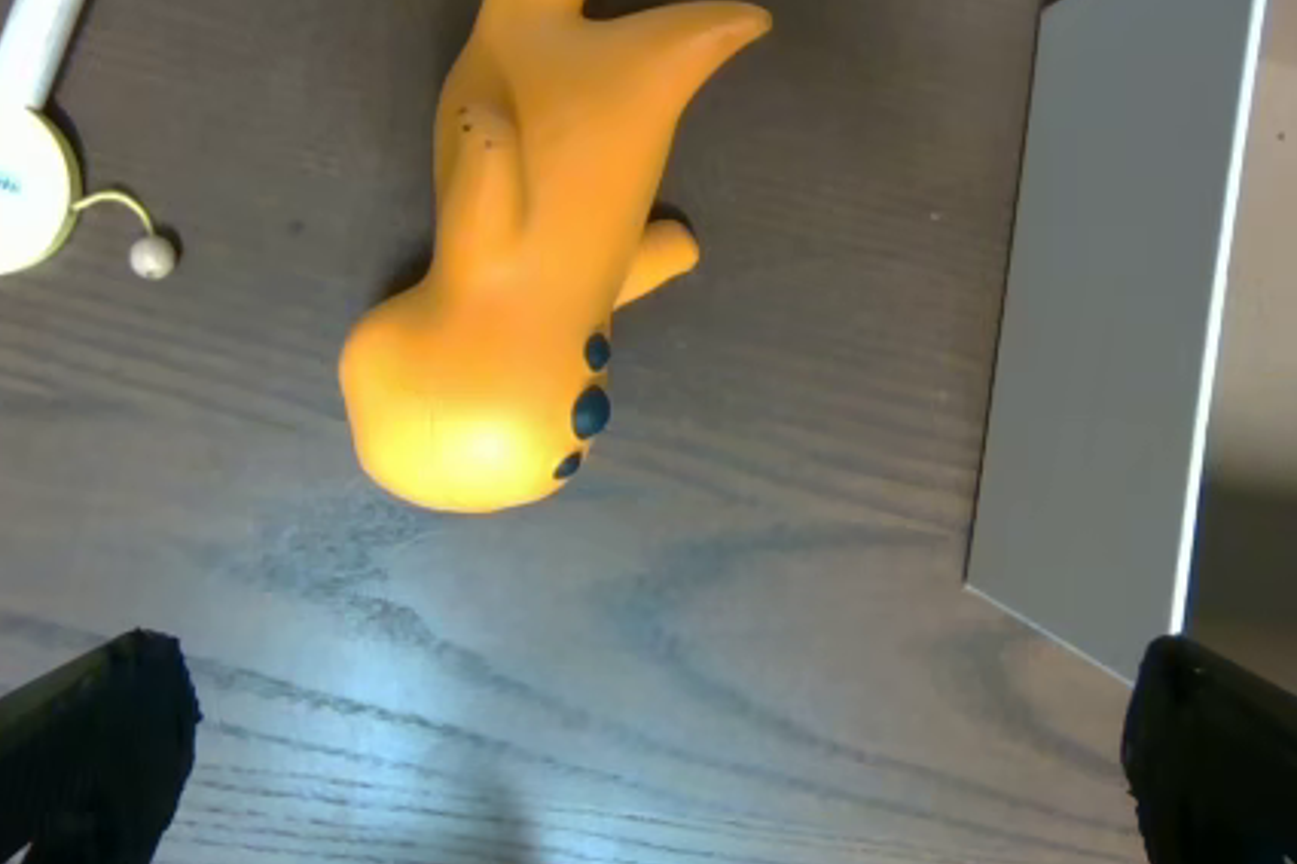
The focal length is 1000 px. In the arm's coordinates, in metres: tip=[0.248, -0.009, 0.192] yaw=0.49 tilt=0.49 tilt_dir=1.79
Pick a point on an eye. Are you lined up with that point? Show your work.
Eye: at (593, 407)
Where the gripper would land: (554, 483)
Offset right in the picture ≈ 0.010 m
Offset up in the picture ≈ 0.019 m
Picture right, in the arm's axes = (cos(yaw), sin(yaw)) = (cos(0.49), sin(0.49)) = (0.882, 0.471)
Picture up, in the arm's axes = (-sin(yaw), cos(yaw)) = (-0.471, 0.882)
Move = offset right × picture right + offset up × picture up = 0.010 × (0.882, 0.471) + 0.019 × (-0.471, 0.882) = (0.000, 0.021) m
Goal = tip + move = (0.248, -0.009) + (0.000, 0.021) = (0.248, 0.012) m
Length of the move = √(0.000² + 0.021²) = 0.021 m
Lined up (within 0.02 m)? 0.021 ≥ 0.02, so no
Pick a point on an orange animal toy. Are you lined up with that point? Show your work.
Orange animal toy: at (477, 352)
Where the gripper would land: (554, 483)
Offset right in the picture ≈ -0.018 m
Offset up in the picture ≈ 0.032 m
Picture right, in the arm's axes = (cos(yaw), sin(yaw)) = (cos(0.49), sin(0.49)) = (0.882, 0.471)
Picture up, in the arm's axes = (-sin(yaw), cos(yaw)) = (-0.471, 0.882)
Move = offset right × picture right + offset up × picture up = -0.018 × (0.882, 0.471) + 0.032 × (-0.471, 0.882) = (-0.031, 0.020) m
Goal = tip + move = (0.248, -0.009) + (-0.031, 0.020) = (0.217, 0.011) m
Length of the move = √((-0.031)² + 0.020²) = 0.037 m
Lined up (within 0.02 m)? 0.037 ≥ 0.02, so no
